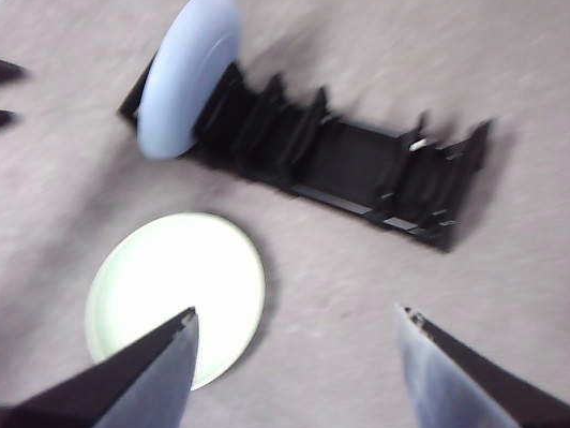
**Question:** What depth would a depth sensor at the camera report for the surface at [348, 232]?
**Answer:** 527 mm.

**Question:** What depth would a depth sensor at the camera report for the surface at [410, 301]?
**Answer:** 480 mm.

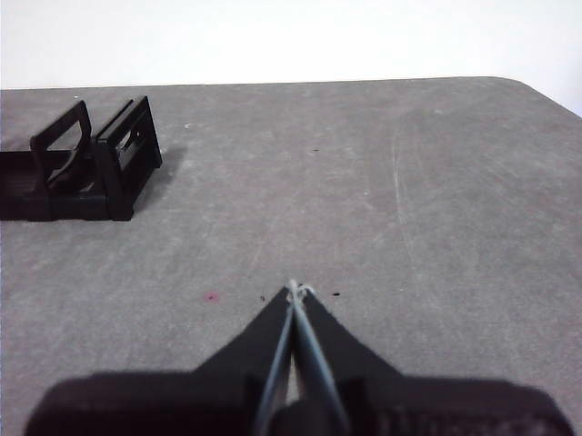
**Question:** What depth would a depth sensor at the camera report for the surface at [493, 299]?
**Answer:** 286 mm.

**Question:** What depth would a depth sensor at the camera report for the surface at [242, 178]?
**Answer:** 436 mm.

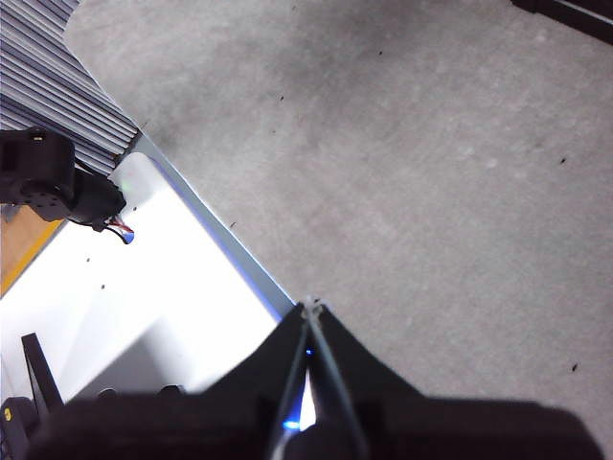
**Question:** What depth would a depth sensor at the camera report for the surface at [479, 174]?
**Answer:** 388 mm.

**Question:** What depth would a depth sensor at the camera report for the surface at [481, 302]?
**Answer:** 360 mm.

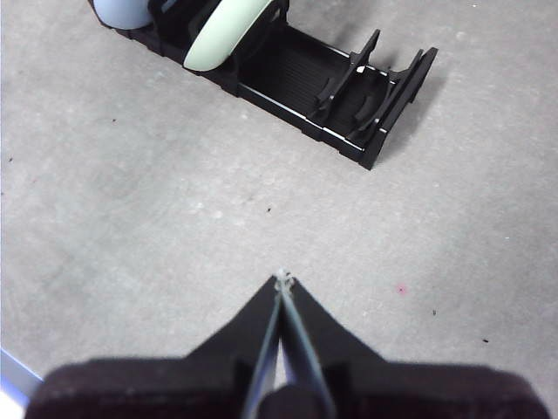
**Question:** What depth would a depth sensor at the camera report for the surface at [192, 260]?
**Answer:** 407 mm.

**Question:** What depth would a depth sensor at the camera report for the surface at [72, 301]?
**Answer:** 392 mm.

